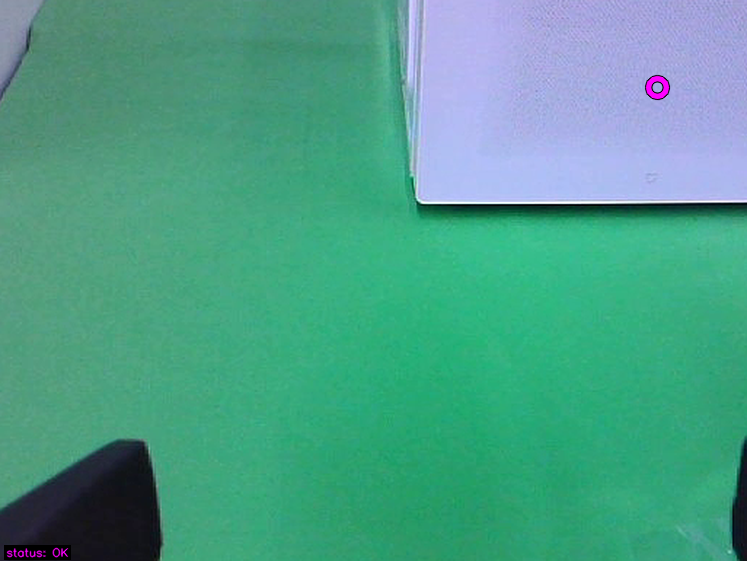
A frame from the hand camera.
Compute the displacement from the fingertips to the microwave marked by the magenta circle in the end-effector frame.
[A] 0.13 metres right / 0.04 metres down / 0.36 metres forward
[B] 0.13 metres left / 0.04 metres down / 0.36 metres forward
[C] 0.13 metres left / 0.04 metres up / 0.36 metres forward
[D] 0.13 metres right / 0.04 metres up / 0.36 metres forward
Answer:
[D]
